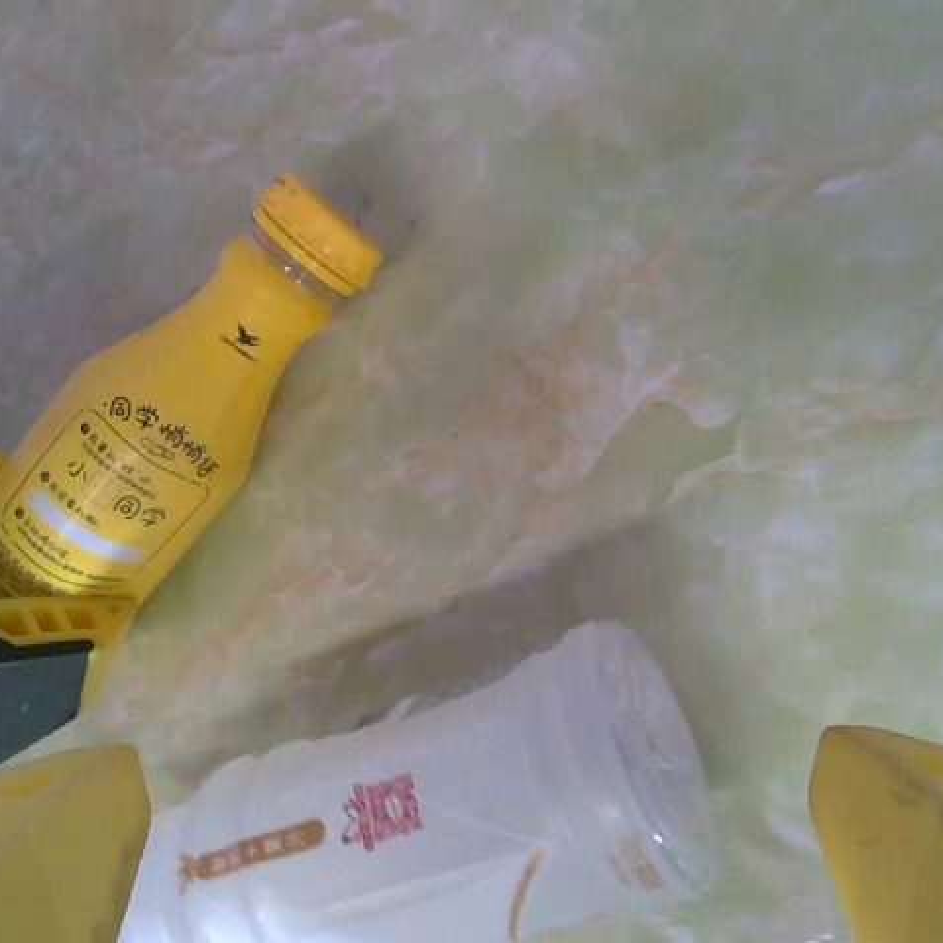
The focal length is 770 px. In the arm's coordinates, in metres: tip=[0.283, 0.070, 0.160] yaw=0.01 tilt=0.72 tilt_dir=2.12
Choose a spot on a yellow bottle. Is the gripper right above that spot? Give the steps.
Yellow bottle: at (136, 452)
Where the gripper would land: (653, 681)
Offset right in the picture ≈ -0.149 m
Offset up in the picture ≈ 0.067 m
Picture right, in the arm's axes = (cos(yaw), sin(yaw)) = (cos(0.01), sin(0.01)) = (1.000, 0.010)
Picture up, in the arm's axes = (-sin(yaw), cos(yaw)) = (-0.010, 1.000)
Move = offset right × picture right + offset up × picture up = -0.149 × (1.000, 0.010) + 0.067 × (-0.010, 1.000) = (-0.150, 0.066) m
New position = tip + move = (0.283, 0.070) + (-0.150, 0.066) = (0.133, 0.136) m
Length of the move = √((-0.150)² + 0.066²) = 0.164 m
Lined up (within 0.02 m)? 0.164 ≥ 0.02, so no
